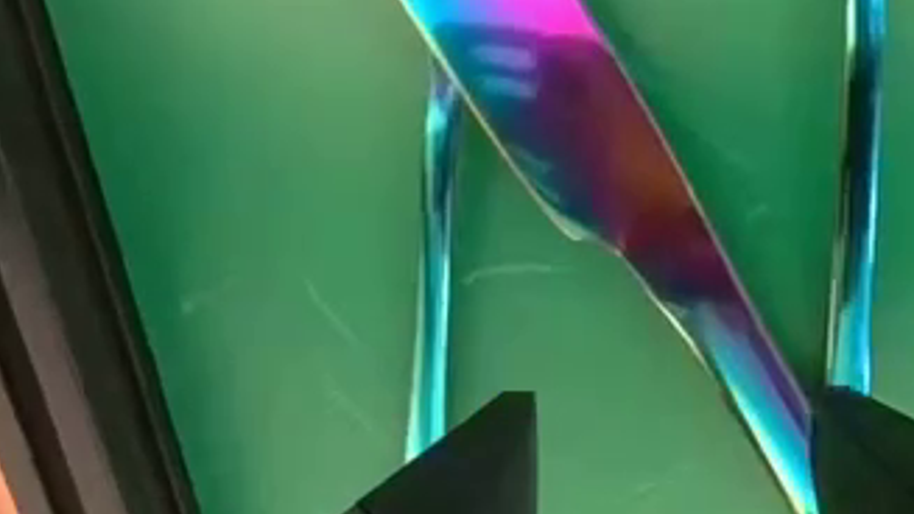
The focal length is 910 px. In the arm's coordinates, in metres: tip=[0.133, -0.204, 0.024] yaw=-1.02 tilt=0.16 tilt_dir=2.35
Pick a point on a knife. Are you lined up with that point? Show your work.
Knife: at (582, 185)
Where the gripper would land: (684, 355)
Error right in the picture ≈ -0.014 m
Error up in the picture ≈ 0.025 m
Picture right, in the arm's axes = (cos(yaw), sin(yaw)) = (cos(-1.02), sin(-1.02)) = (0.523, -0.852)
Picture up, in the arm's axes = (-sin(yaw), cos(yaw)) = (0.852, 0.523)
Move = error right × picture right + error up × picture up = -0.014 × (0.523, -0.852) + 0.025 × (0.852, 0.523) = (0.014, 0.025) m
New position = tip + move = (0.133, -0.204) + (0.014, 0.025) = (0.147, -0.179) m
Distance to move = √(0.014² + 0.025²) = 0.029 m
Lined up (within 0.02 m)? 0.029 ≥ 0.02, so no
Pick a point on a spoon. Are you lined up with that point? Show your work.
Spoon: at (862, 101)
Where the gripper would land: (684, 355)
Error right in the picture ≈ 0.021 m
Error up in the picture ≈ 0.036 m
Picture right, in the arm's axes = (cos(yaw), sin(yaw)) = (cos(-1.02), sin(-1.02)) = (0.523, -0.852)
Picture up, in the arm's axes = (-sin(yaw), cos(yaw)) = (0.852, 0.523)
Move = error right × picture right + error up × picture up = 0.021 × (0.523, -0.852) + 0.036 × (0.852, 0.523) = (0.042, 0.001) m
New position = tip + move = (0.133, -0.204) + (0.042, 0.001) = (0.175, -0.203) m
Distance to move = √(0.042² + 0.001²) = 0.042 m
Lined up (within 0.02 m)? 0.042 ≥ 0.02, so no
